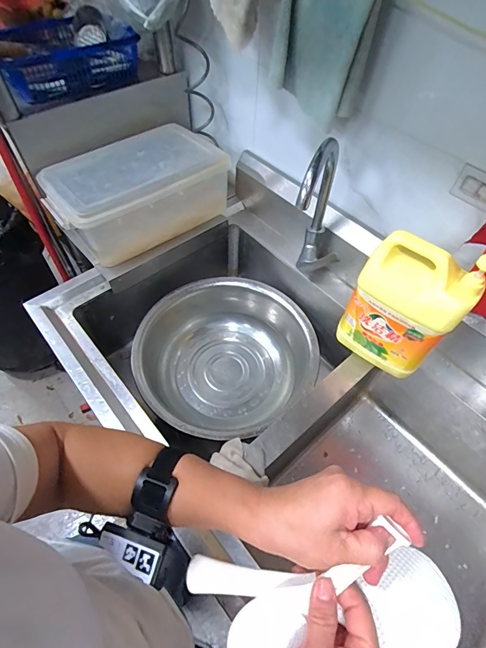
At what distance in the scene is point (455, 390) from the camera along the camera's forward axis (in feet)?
2.547

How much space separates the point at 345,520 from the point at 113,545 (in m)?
0.200

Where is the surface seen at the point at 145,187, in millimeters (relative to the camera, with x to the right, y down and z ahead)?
(-231, -324, 846)

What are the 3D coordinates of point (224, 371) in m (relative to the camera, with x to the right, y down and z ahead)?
(-0.053, 0.139, 1.044)

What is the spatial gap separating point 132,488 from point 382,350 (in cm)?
57.6

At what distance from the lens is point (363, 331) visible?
0.731 metres

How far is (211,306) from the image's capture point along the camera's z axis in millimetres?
1071

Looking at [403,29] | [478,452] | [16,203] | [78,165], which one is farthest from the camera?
[16,203]

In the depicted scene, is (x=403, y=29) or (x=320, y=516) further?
(x=403, y=29)

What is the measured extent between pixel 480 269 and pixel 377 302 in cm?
16.9

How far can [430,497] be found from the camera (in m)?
0.883

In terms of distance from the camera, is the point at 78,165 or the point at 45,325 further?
the point at 78,165

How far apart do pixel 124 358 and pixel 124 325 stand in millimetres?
97

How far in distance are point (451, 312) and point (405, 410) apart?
40.5 cm

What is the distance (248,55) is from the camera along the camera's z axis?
81.2cm

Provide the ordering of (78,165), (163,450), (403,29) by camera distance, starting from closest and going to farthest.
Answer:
(163,450) < (403,29) < (78,165)

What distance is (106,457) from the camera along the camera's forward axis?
13.23 inches

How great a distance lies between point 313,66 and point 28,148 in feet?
2.333

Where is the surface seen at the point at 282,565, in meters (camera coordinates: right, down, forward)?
(0.036, 0.220, 0.326)

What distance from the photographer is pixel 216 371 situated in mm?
1042

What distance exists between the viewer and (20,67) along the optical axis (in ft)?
2.647

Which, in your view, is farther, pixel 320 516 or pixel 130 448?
pixel 130 448

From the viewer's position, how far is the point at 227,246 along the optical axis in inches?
43.58
